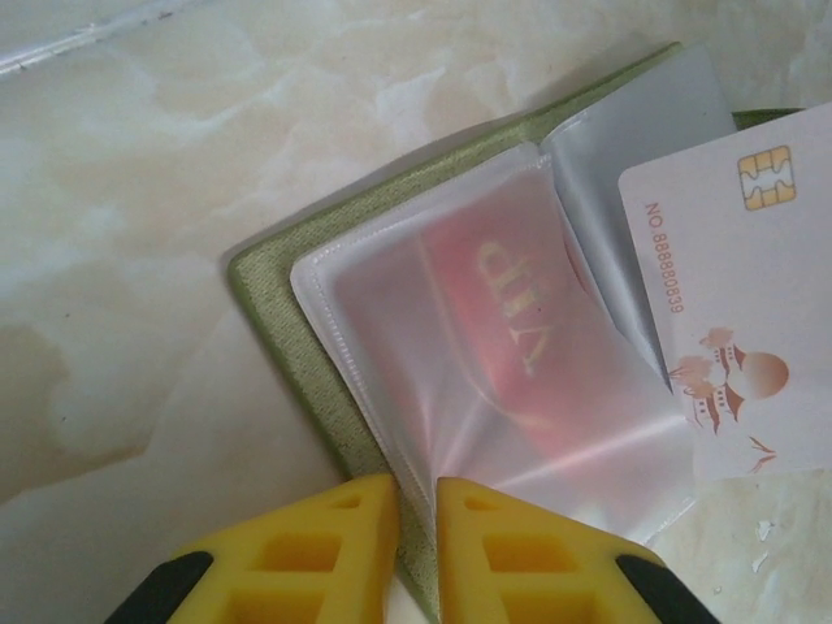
The distance from the fingertips to the pale VIP card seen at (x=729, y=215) is 8.5 cm.
